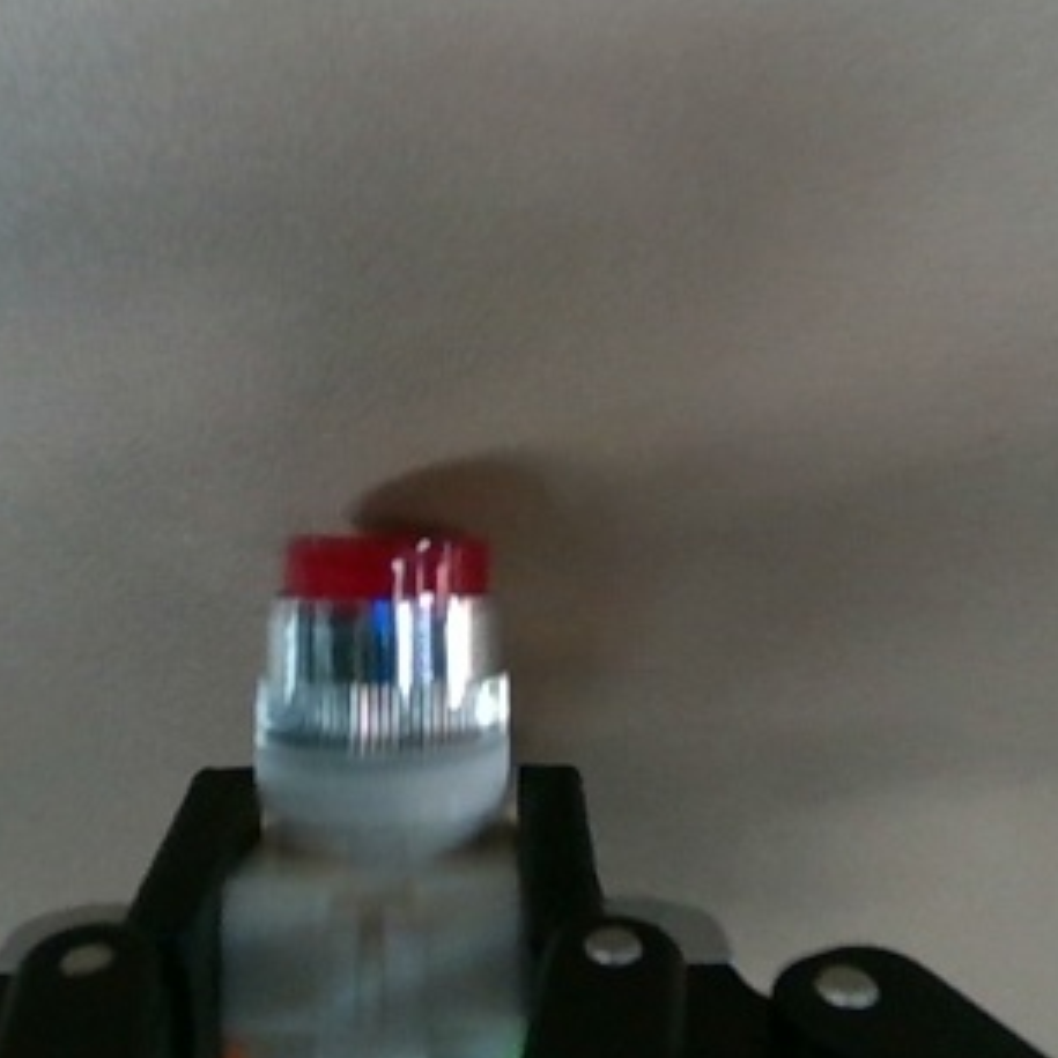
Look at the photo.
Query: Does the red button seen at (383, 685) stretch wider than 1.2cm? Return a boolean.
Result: true
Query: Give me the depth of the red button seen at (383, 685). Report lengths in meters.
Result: Maybe 0.140m.
